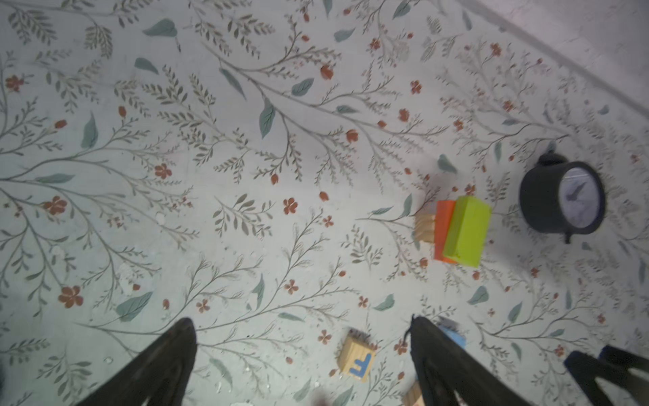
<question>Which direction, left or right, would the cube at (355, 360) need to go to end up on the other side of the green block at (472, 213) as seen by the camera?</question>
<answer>right</answer>
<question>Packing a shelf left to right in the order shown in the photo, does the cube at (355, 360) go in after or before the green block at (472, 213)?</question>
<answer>before</answer>
